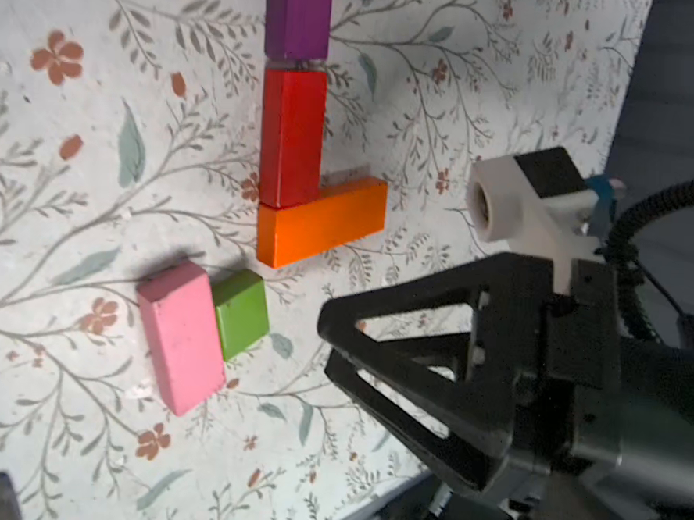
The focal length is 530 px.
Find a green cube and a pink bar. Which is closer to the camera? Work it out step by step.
Green cube: pixel (239, 293), depth ≈ 24.3 cm
Pink bar: pixel (177, 307), depth ≈ 21.9 cm
Comparison: 21.9 < 24.3
Closer: pink bar
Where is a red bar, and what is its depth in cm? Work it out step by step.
Position in the image: (291, 89)
Endpoints: (289, 206), (296, 70)
Span in pixels = √((296 − 289)² + (206 − 70)²) = 136 px
Physical span ≈ 5.9 cm
Depth = focal length × physical span / span in pixels = 530 × 5.9 / 136 = 23.0 cm
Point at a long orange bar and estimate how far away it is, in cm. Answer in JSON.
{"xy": [343, 215], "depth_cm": 28.1}
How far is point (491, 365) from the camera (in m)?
0.167
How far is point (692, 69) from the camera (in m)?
0.621
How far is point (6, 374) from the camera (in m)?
0.192
